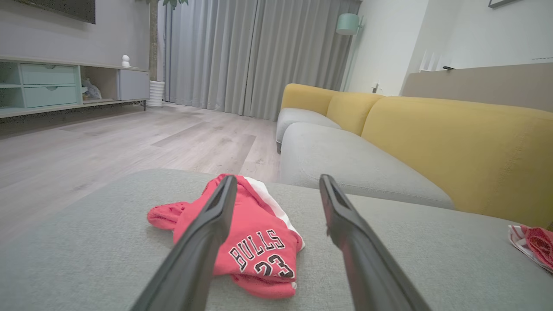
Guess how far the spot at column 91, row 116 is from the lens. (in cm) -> About 197.4 centimeters.
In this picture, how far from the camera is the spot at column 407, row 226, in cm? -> About 37.1 centimeters.
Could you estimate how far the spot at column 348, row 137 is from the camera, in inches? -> About 50.5 inches.
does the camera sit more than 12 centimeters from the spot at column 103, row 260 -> Yes.
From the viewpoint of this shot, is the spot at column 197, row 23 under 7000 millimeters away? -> Yes.
